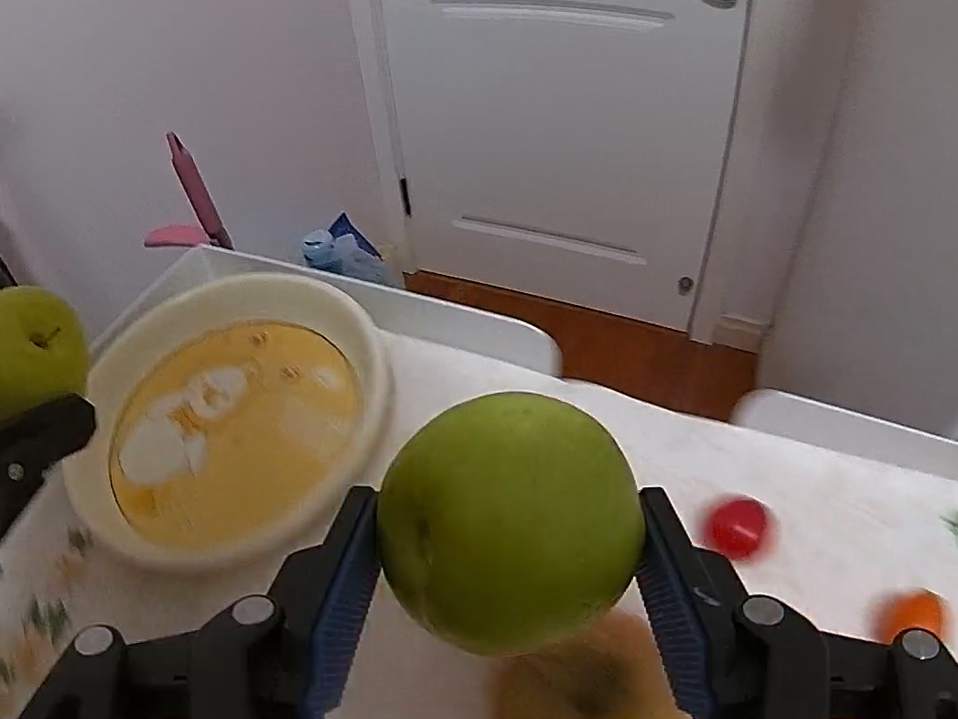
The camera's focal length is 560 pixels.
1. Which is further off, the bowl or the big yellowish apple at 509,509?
bowl
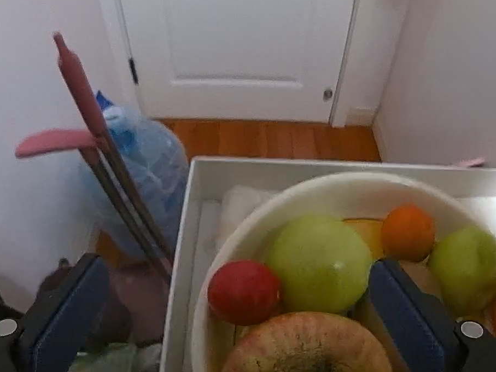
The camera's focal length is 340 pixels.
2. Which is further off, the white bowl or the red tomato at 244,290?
white bowl
